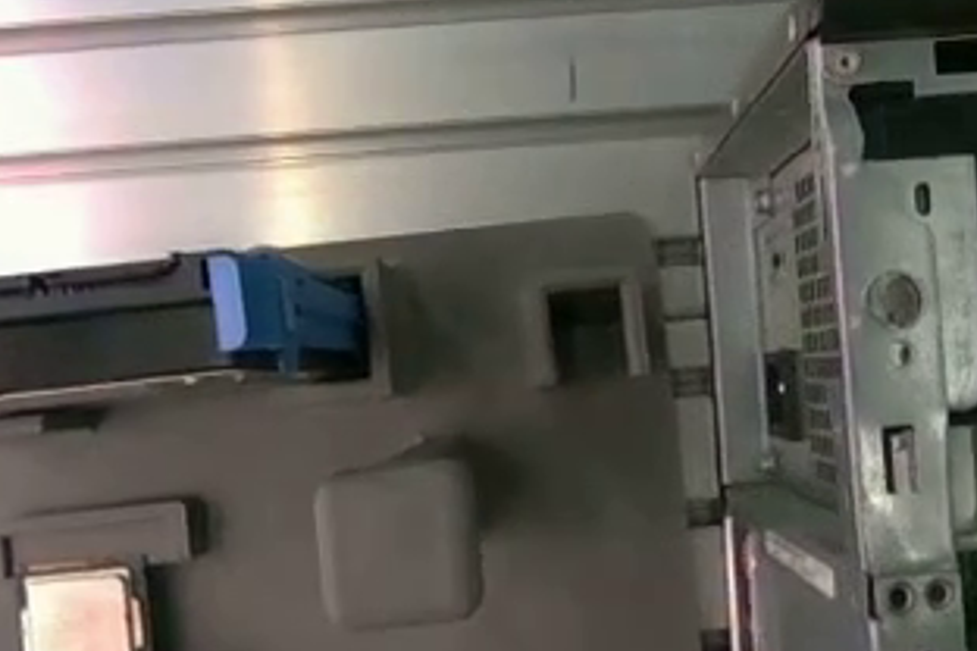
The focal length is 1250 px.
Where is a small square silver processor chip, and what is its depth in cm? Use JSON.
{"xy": [82, 615], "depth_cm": 35.2}
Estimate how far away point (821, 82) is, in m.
0.215
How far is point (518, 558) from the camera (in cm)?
36.9
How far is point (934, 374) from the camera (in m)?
0.208
